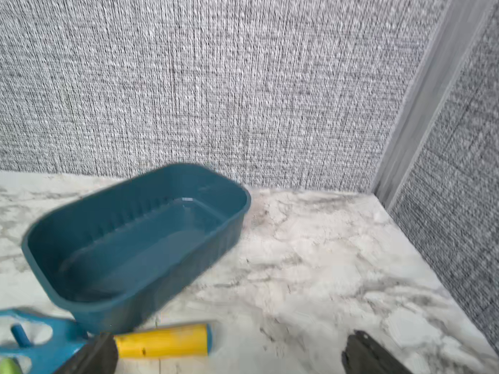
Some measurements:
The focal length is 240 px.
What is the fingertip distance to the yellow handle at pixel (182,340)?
14.7cm away.
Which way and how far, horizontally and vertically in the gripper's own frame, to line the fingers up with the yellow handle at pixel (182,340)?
Move the gripper 4.5cm left and 11.1cm down.
